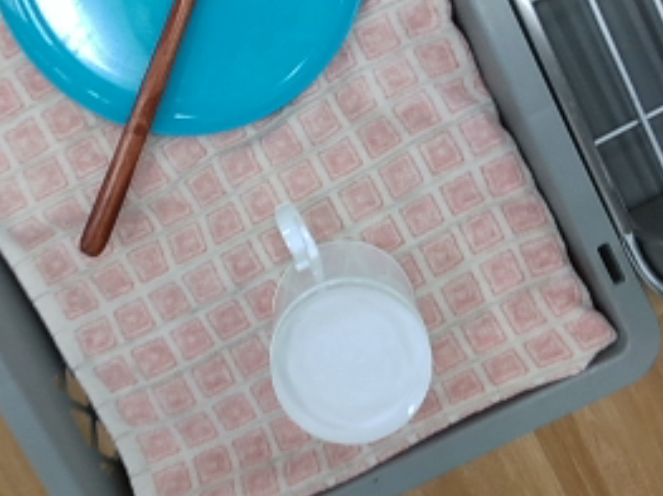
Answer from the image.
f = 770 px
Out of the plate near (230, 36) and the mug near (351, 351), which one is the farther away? The plate, I'd say.
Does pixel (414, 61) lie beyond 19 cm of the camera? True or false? True
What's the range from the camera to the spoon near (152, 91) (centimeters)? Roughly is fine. 35 cm from the camera.
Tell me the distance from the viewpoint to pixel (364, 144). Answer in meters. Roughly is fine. Its depth is about 0.38 m.
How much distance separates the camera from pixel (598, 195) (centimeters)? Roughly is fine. Somewhere near 36 cm.
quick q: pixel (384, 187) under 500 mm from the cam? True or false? True
